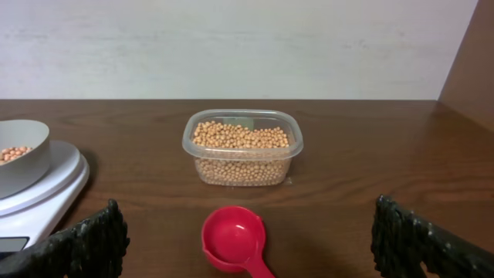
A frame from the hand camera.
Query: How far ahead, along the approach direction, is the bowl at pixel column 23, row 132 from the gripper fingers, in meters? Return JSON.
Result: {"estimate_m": 0.231}
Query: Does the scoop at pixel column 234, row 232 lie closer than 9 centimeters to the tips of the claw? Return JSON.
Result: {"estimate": false}
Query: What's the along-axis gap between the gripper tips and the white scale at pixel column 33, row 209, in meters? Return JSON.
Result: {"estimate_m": 0.147}
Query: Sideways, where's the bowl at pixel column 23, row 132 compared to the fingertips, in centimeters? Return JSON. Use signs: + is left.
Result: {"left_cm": 29.8}
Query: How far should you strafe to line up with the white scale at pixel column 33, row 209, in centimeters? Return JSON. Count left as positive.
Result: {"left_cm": 23.8}
